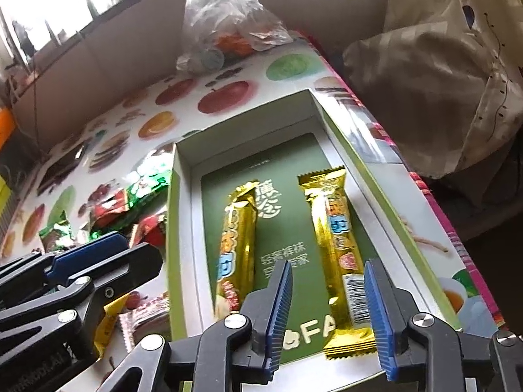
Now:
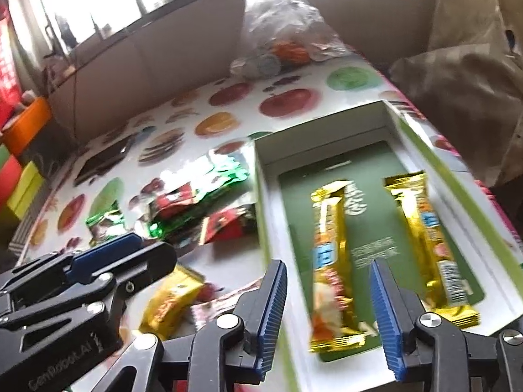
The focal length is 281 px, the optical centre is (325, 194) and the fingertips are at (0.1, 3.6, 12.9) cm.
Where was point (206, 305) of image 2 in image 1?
[130, 313]
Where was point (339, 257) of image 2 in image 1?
[238, 267]
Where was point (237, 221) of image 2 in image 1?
[157, 228]
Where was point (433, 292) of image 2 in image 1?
[335, 311]
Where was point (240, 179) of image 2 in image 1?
[167, 183]
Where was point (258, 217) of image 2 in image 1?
[167, 225]
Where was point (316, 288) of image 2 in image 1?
[217, 301]
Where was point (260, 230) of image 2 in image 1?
[167, 239]
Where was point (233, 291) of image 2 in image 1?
[150, 301]
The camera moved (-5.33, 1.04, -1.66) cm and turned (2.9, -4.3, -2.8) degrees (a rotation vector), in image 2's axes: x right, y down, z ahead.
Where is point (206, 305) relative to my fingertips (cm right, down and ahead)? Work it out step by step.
Same point in image 1: (130, 313)
Lens distortion: too large to triangulate
Depth ≈ 18.6 cm
Right of the camera ≈ -9.0 cm
Down from the camera ≈ 8.3 cm
Offset = (right, down, depth) − fingertips = (-9.0, 8.3, 18.6) − (0.1, 3.6, 12.9) = (-9.1, 4.7, 5.7) cm
Between the fingers? no
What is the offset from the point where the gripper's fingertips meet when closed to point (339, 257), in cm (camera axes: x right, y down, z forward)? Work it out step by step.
Same point in image 1: (238, 267)
Lens distortion: small
Corrected for the turn = (238, 267) rotated by (-2.9, 4.3, 2.8) degrees = (256, 277)
Shift in x = 256 − 339 = -83 px
Pixels from centre = 256 − 325 = -69 px
Depth = (focal length × move right − pixels from centre × move ahead) / shift = (281 × (-5.33) − (-69) × (-1.66)) / (-83) = (-1497.73 − 114.54) / (-83) = -1612.27 / (-83) = 19.4 cm
Right of the camera = (x − centre x) × depth / focal length = (339 − 325) × 19.4 / 281 = 1.0 cm
Down from the camera = (y − centre y) × depth / focal length = (257 − 194) × 19.4 / 281 = 4.3 cm
Offset = (right, down, depth) − fingertips = (1.0, 4.3, 19.4) − (0.1, 3.6, 12.9) = (0.9, 0.7, 6.5) cm
Between the fingers? no
